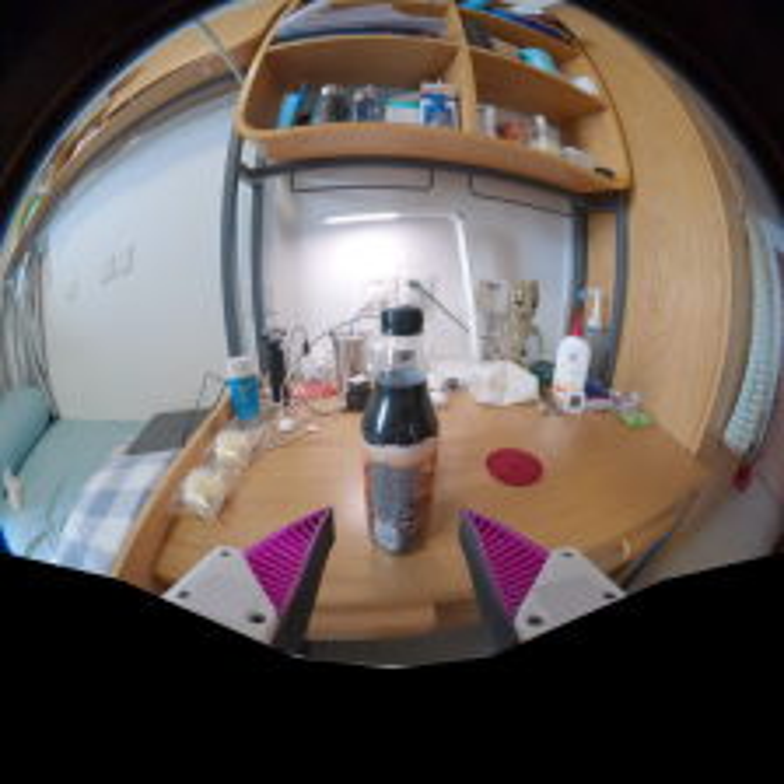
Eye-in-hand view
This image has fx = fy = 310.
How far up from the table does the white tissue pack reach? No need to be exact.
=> approximately 72 mm
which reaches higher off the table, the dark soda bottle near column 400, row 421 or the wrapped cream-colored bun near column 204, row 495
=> the dark soda bottle
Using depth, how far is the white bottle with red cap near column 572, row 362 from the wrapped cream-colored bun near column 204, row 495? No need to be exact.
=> approximately 708 mm
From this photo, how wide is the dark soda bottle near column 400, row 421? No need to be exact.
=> approximately 57 mm
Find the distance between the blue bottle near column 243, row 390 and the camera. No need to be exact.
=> approximately 480 mm
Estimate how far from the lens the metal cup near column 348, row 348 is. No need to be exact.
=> approximately 610 mm
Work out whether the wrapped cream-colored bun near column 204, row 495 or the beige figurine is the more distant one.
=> the beige figurine
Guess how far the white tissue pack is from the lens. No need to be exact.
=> approximately 598 mm
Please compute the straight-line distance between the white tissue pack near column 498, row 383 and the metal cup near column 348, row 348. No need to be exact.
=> approximately 314 mm
